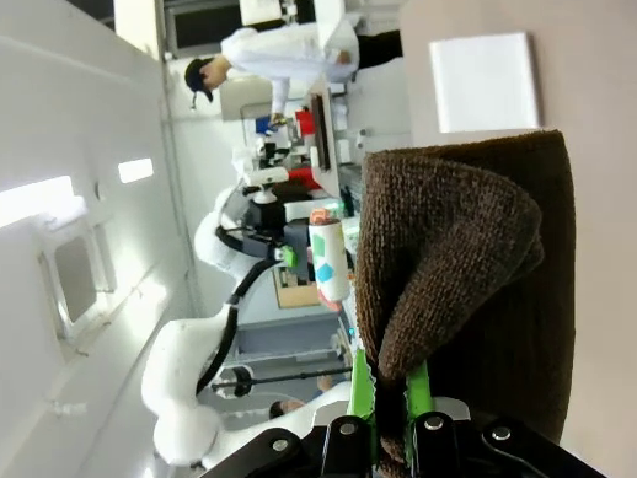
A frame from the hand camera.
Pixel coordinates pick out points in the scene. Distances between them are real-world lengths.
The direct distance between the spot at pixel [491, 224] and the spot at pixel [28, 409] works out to two hundred thirty-nine centimetres.
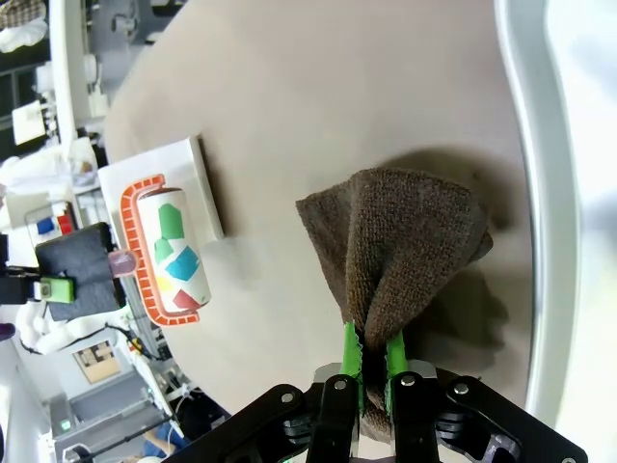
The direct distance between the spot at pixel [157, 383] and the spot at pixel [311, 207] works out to two hundred eighteen centimetres.
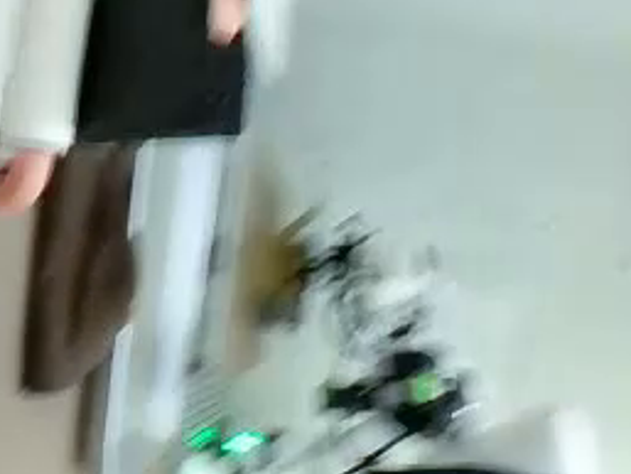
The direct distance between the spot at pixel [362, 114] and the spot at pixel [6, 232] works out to four hundred thirteen centimetres.
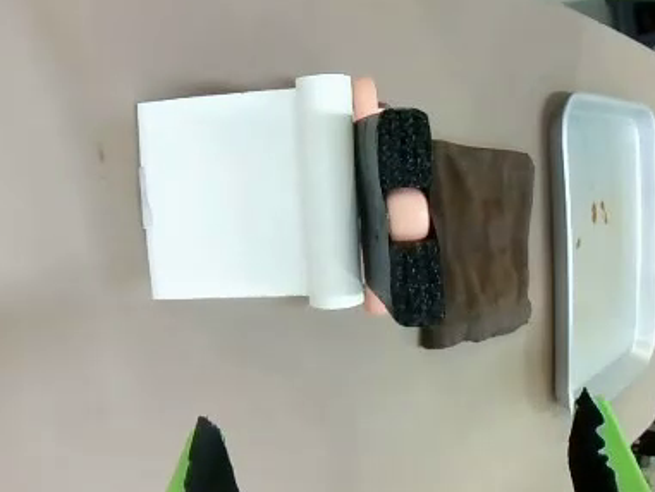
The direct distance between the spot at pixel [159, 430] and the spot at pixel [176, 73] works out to twenty centimetres.
